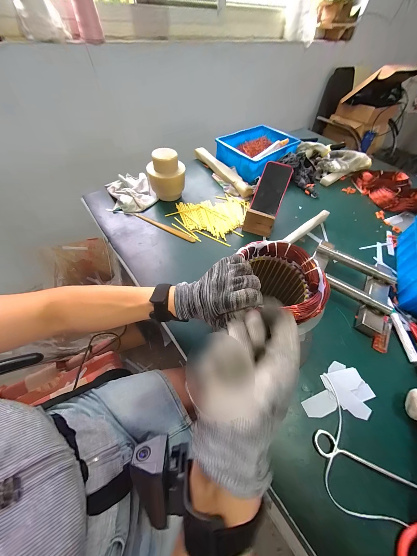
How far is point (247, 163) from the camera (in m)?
0.732
